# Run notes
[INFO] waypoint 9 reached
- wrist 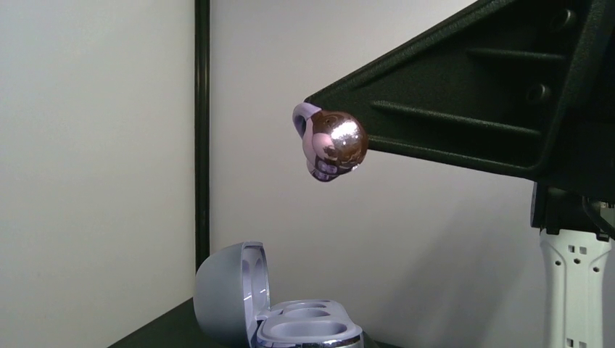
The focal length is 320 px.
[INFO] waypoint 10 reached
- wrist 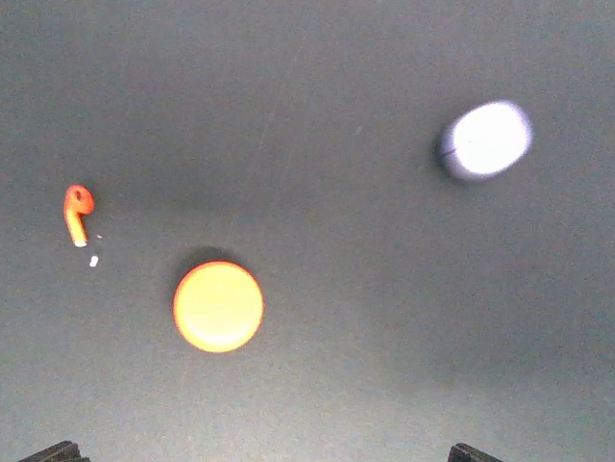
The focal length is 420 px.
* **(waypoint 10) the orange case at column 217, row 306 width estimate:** 50mm
